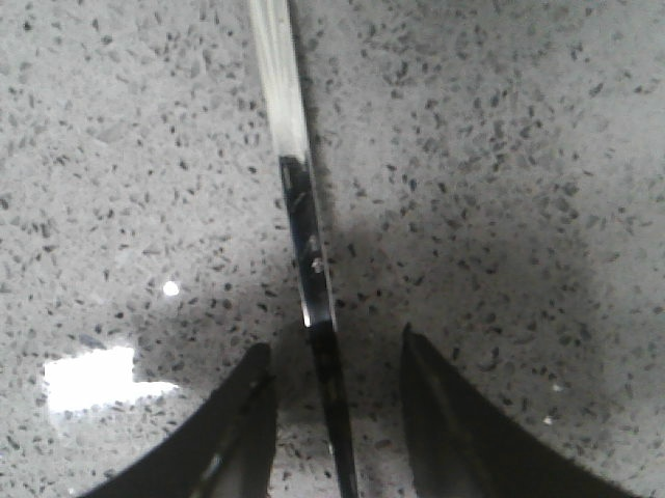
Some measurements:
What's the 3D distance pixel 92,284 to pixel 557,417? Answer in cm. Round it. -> roughly 12 centimetres
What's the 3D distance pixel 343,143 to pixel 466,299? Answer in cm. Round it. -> roughly 5 centimetres
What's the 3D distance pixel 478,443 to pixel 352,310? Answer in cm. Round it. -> roughly 6 centimetres
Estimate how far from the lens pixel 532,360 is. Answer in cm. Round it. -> roughly 13 centimetres
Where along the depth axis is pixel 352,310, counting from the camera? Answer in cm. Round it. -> roughly 12 centimetres
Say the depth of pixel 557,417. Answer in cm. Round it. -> roughly 13 centimetres
